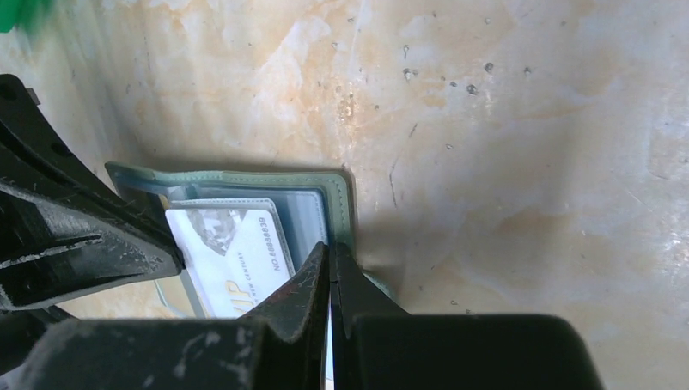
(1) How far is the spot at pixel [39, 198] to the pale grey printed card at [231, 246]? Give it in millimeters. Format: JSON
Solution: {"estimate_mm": 80}
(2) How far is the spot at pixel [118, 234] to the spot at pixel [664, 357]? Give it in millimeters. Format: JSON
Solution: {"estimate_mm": 197}
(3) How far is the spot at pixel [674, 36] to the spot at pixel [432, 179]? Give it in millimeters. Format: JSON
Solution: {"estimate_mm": 68}
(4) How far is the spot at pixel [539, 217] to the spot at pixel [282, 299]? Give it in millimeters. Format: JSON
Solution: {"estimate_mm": 78}
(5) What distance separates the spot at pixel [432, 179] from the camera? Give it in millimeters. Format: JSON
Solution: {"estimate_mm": 124}
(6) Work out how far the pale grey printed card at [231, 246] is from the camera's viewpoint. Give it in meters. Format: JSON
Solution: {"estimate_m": 0.158}
